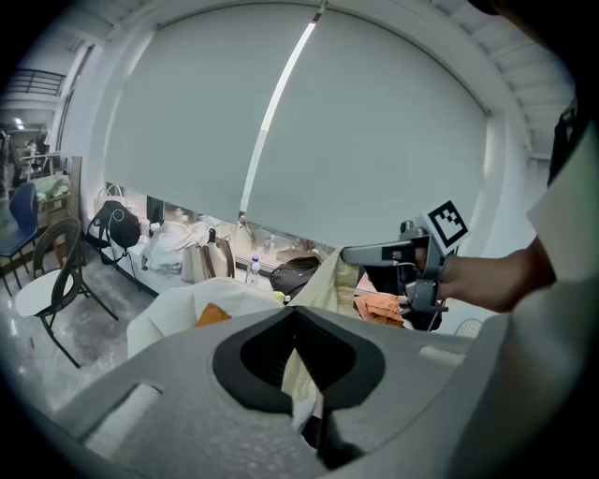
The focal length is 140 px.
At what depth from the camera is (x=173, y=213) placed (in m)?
1.090

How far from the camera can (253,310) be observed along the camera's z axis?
561 mm

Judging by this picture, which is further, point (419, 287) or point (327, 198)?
point (327, 198)

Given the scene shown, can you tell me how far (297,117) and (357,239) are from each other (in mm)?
773

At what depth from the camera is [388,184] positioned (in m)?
0.714

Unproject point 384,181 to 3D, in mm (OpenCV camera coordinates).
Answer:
(506, -329, 709)

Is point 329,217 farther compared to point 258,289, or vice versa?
point 329,217

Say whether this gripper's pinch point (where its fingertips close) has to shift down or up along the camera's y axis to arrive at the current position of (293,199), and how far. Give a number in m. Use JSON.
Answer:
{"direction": "up", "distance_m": 0.262}

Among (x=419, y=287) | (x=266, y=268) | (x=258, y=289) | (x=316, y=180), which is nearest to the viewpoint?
(x=419, y=287)

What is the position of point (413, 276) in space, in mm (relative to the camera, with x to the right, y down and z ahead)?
(175, 58, 173)

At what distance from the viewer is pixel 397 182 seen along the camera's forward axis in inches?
27.87

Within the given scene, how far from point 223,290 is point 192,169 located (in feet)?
2.403

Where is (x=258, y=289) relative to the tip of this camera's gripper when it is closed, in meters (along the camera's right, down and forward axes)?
(-0.190, 0.198, 0.540)

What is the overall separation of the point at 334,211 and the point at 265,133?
22.67 inches

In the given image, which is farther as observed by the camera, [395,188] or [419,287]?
[395,188]

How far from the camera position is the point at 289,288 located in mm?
799

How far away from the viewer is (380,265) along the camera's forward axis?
185 millimetres

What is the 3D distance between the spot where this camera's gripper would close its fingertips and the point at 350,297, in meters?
0.144

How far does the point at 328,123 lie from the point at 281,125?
24.9cm

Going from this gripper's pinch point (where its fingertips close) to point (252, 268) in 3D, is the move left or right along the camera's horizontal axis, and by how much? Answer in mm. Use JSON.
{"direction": "left", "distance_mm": 257}

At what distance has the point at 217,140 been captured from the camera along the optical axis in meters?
0.653

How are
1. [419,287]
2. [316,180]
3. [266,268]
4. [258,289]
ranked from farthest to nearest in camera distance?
[266,268] > [316,180] > [258,289] > [419,287]

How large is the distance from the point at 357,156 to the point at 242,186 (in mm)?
650

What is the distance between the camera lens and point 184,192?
0.742m

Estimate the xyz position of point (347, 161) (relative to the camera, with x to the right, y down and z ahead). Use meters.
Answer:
(0.276, -0.414, 0.686)

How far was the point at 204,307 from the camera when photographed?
53.9 cm

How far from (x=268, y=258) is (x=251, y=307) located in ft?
2.146
